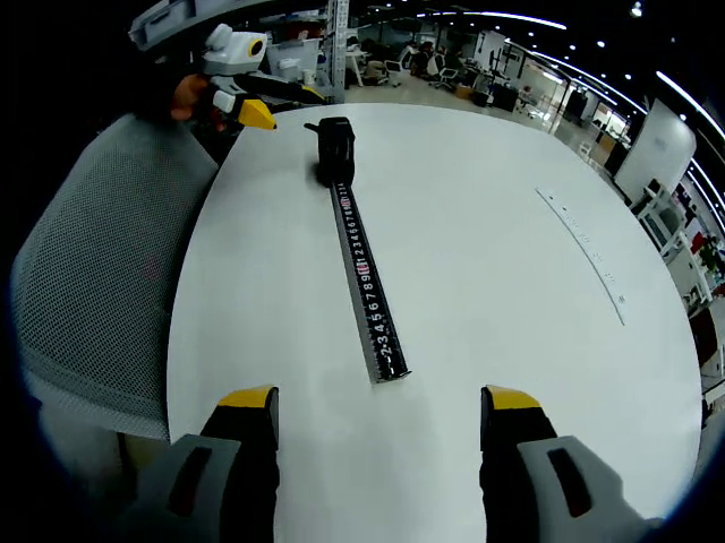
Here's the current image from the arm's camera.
Q: Relative to the camera, is the case seen at (337, 148) nearer than point (465, 420)?
Options: Yes | No
A: No
Q: Relative to the camera, is point (409, 278) nearer than point (378, 114)?
Options: No | Yes
A: Yes
Q: Relative to the camera, is point (363, 173) nearer than point (395, 393)?
Options: Yes | No
A: No
